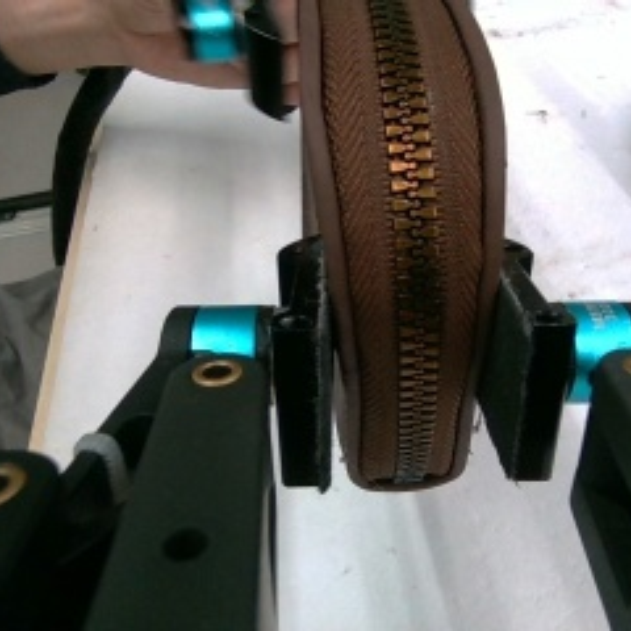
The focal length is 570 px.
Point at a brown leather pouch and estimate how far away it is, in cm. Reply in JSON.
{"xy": [398, 82], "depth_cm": 8.4}
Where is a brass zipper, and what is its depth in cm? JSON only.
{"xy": [411, 203], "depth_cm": 8.5}
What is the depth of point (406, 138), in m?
0.084
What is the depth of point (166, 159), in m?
0.335
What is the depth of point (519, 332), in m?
0.085
